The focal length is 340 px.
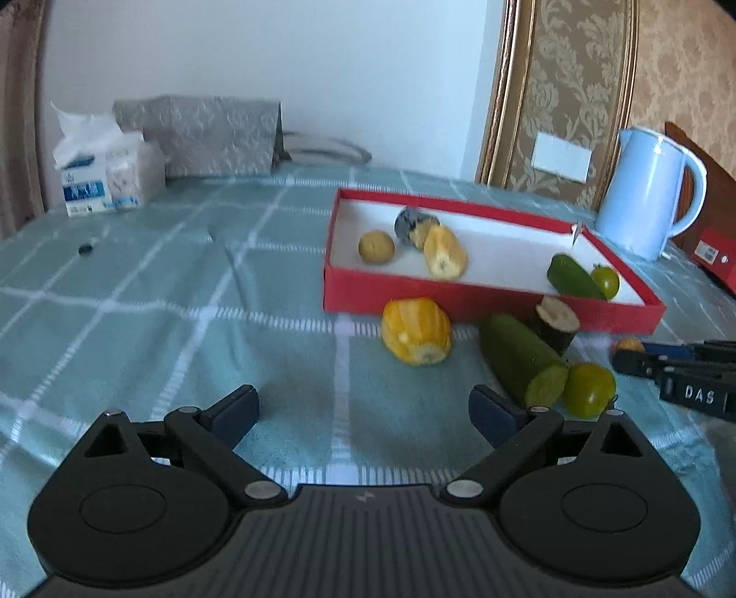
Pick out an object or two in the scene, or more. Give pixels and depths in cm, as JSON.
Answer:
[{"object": "green tomato", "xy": [590, 389], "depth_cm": 15.8}, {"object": "dark cut stub", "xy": [557, 324], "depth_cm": 19.3}, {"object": "tissue box", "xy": [108, 177], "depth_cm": 31.6}, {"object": "grey bag", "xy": [207, 136], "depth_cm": 43.2}, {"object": "red tray", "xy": [460, 301], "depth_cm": 21.9}]

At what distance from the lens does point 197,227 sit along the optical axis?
314 millimetres

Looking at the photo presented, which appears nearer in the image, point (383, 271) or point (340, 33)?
point (383, 271)

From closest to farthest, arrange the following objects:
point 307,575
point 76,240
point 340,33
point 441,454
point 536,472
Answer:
point 307,575, point 536,472, point 441,454, point 76,240, point 340,33

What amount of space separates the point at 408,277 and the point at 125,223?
32.6cm

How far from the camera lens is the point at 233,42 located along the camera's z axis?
0.577 m

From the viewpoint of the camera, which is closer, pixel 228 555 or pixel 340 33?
pixel 228 555

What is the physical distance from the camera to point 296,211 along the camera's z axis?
37.7 cm

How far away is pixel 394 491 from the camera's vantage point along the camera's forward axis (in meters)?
0.060

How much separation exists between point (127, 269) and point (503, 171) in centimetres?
74.2

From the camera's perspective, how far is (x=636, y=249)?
1.554ft

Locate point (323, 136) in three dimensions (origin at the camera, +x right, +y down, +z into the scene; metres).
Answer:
(-0.098, -0.398, 0.733)

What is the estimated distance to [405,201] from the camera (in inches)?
14.57

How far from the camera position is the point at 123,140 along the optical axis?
1.040 feet

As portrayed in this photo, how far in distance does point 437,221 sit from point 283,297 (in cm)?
15.7

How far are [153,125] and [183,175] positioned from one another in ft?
0.332

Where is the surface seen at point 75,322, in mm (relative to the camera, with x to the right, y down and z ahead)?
(-208, 11, 181)

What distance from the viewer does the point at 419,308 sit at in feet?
0.659
